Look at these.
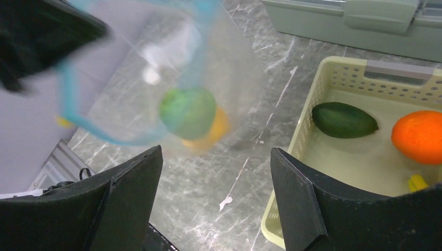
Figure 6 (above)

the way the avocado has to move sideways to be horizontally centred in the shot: left.
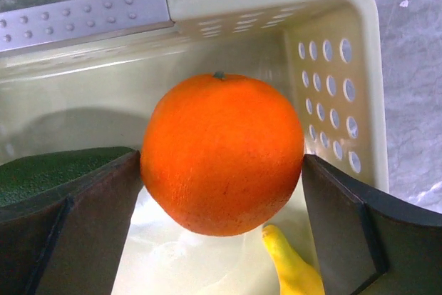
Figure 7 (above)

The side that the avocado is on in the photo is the left.
